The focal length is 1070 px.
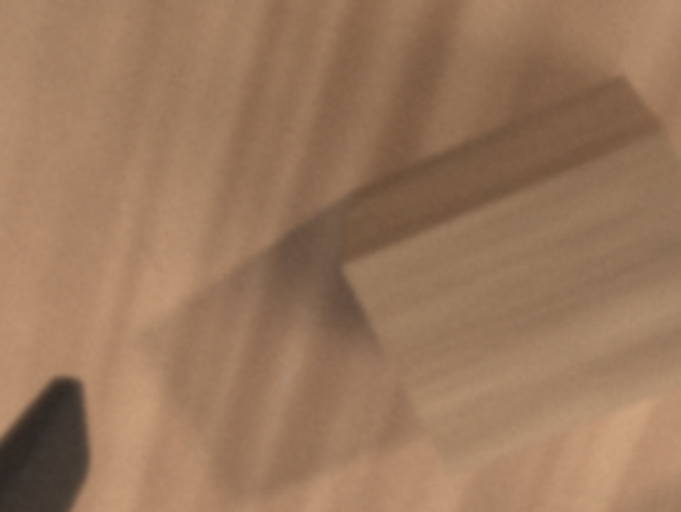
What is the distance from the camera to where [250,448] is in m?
0.129

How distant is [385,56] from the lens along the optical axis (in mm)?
110

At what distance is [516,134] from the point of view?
0.107m

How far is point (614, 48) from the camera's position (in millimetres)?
108

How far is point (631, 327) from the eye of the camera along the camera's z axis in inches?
3.85

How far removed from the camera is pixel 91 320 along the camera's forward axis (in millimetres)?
124

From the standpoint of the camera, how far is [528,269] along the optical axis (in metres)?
0.096

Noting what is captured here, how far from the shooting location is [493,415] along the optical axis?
10.2 centimetres
